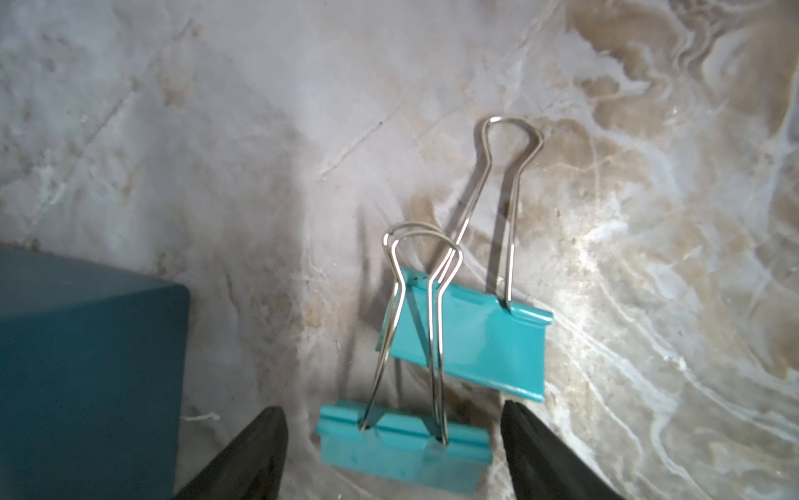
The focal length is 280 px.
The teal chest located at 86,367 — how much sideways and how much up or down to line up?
left by 3.2 in / up by 1.2 in
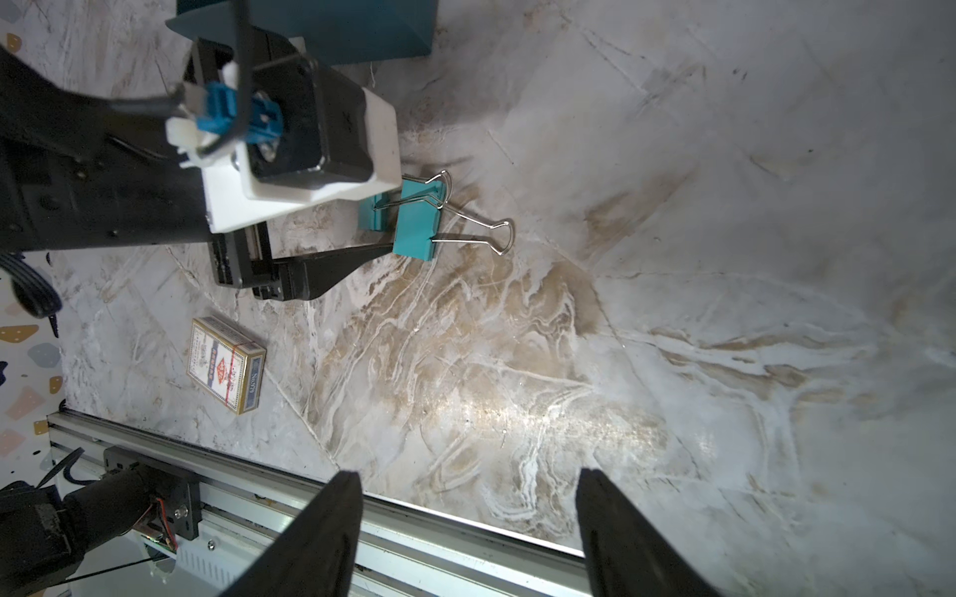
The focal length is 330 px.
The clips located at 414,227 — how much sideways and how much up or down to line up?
left by 1.6 in / up by 1.0 in
